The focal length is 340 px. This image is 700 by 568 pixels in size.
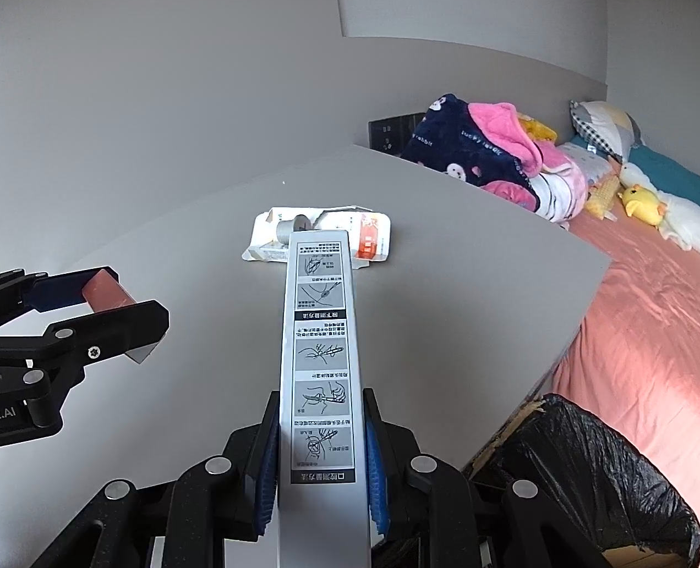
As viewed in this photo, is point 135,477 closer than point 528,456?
Yes

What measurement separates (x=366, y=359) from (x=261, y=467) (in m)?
0.168

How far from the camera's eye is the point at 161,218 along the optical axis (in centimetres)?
44.5

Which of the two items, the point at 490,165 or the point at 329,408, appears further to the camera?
the point at 490,165

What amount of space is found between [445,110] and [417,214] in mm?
342

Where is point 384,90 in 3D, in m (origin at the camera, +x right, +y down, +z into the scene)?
(0.077, -0.391, 0.600)

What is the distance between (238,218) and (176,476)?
0.323m

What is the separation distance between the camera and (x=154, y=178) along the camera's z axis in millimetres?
416

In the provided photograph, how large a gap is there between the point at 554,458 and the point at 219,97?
644mm

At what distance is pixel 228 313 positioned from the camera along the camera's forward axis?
281 millimetres

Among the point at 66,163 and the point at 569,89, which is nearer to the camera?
the point at 66,163

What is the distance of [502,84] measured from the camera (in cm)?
83.7

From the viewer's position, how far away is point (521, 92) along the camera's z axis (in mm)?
932

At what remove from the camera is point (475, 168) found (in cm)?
56.5

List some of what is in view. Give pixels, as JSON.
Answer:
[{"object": "bin liner", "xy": [597, 476]}]

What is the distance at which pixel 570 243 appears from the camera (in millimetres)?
343

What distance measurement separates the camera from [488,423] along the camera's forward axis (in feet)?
0.632

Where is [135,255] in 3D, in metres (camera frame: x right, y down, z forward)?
(-0.274, -0.043, 0.373)
